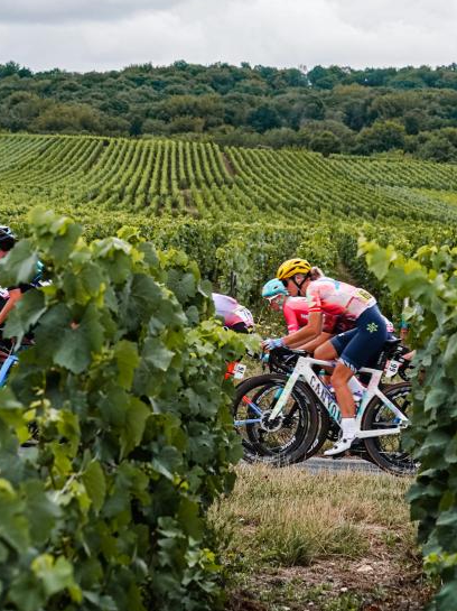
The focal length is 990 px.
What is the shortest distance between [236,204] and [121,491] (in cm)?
5602

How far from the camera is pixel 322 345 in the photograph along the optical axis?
878cm

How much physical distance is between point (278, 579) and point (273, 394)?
3.03 m

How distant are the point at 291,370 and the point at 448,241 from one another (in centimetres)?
2232

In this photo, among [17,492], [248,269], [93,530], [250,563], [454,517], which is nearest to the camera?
[17,492]

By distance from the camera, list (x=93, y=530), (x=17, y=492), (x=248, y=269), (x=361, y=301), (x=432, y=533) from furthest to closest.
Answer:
1. (x=248, y=269)
2. (x=361, y=301)
3. (x=432, y=533)
4. (x=93, y=530)
5. (x=17, y=492)

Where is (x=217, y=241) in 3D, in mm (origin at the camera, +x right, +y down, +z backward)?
(-305, -1844, -28589)

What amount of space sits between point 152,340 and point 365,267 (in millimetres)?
21549

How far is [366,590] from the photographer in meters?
5.92

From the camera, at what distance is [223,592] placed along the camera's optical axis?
5327 mm

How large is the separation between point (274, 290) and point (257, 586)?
3.65m

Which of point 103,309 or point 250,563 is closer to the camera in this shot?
point 103,309

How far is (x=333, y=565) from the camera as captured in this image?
6.30 metres

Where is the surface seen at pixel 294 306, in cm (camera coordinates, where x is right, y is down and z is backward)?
(60, 1, -911)

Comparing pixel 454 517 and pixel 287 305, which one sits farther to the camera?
pixel 287 305

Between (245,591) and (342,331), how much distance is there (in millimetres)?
3652

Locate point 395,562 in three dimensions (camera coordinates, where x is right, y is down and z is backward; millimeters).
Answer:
(1083, 1656, -6429)

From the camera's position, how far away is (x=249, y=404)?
29.1 feet

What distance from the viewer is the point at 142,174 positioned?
75214mm

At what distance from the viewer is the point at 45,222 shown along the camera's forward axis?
3.55 metres

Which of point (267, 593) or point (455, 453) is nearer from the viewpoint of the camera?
point (455, 453)

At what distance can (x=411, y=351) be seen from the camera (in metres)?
9.29

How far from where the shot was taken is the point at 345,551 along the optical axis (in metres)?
6.48
